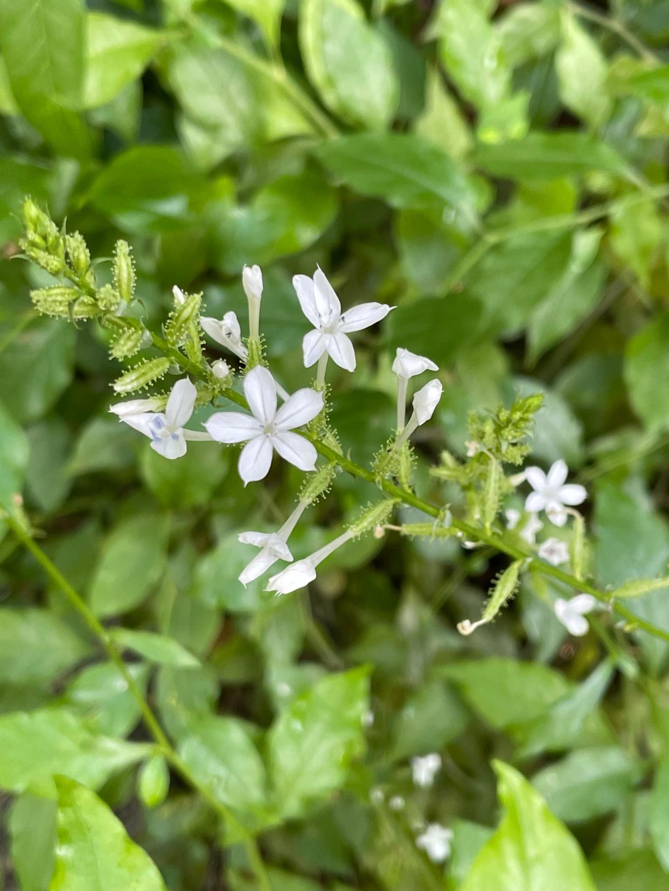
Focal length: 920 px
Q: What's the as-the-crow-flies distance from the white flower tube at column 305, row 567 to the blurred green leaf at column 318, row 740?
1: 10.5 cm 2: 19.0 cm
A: 1
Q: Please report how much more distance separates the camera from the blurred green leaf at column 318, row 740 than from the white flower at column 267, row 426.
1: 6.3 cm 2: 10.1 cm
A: 2
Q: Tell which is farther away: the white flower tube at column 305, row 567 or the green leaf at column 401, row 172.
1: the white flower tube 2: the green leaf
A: 2
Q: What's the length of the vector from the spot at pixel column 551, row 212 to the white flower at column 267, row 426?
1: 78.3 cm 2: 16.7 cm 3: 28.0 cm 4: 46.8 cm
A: 2
